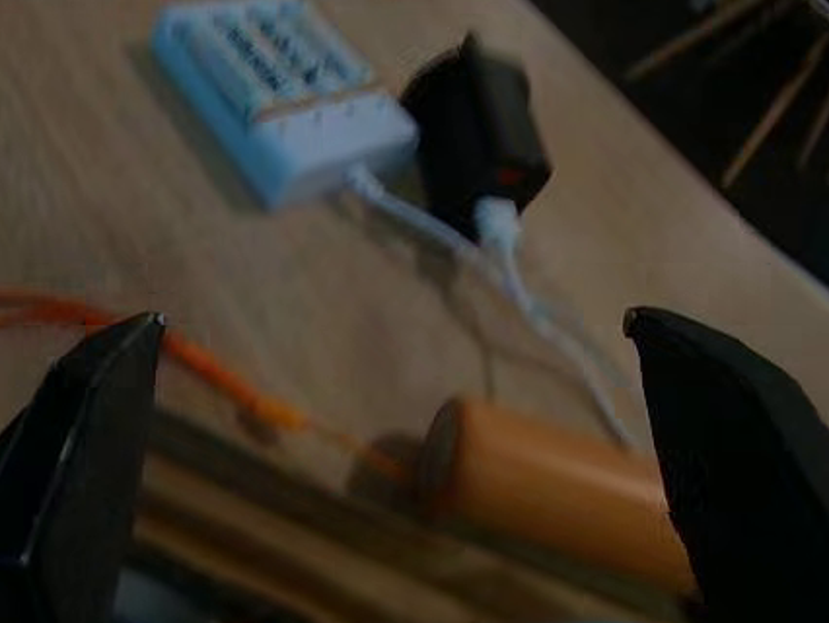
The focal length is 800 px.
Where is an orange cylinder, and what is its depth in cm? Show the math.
Pixel: (540, 483)
Endpoints: (549, 547), (587, 436)
Size in the image = sqrt((587 - 549)**2 + (547 - 436)**2) = 117 px
Real size ~ 2.9 cm
Depth = focal length * real size / size in the image = 800 * 2.9 / 117 = 19.8 cm
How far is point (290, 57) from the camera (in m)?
0.286
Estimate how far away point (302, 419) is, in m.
0.202
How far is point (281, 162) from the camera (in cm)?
24.8
